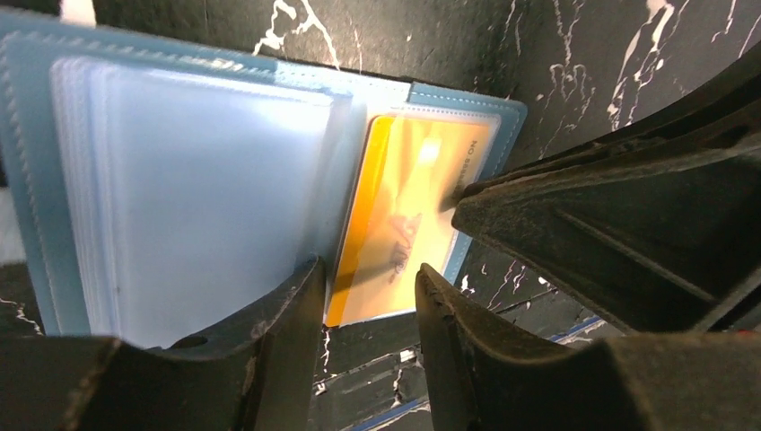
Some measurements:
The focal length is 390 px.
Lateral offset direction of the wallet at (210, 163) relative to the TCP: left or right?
left
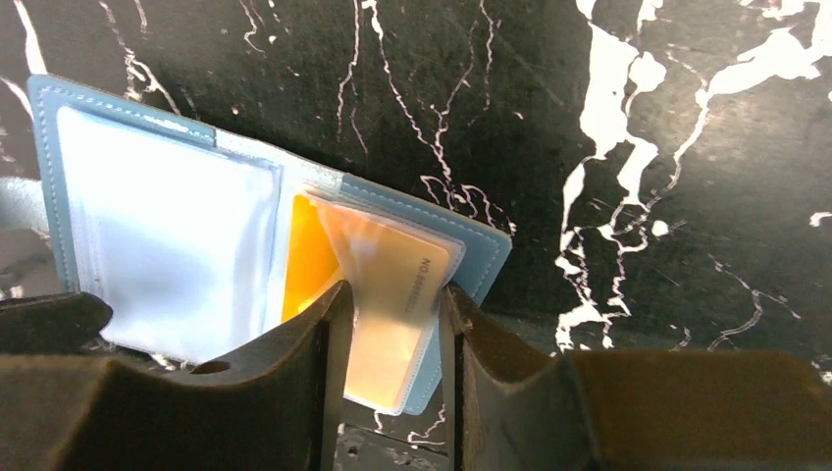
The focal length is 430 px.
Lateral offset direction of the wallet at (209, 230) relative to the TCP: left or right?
left
